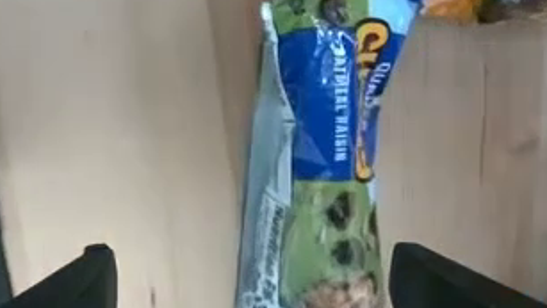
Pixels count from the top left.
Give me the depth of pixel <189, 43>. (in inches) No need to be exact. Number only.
6
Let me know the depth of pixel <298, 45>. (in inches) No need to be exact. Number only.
4
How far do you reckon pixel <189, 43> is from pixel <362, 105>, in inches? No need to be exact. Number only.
2
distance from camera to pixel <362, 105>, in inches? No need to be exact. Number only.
5
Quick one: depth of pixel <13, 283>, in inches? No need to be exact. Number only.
6
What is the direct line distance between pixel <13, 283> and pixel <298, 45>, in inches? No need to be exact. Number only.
4
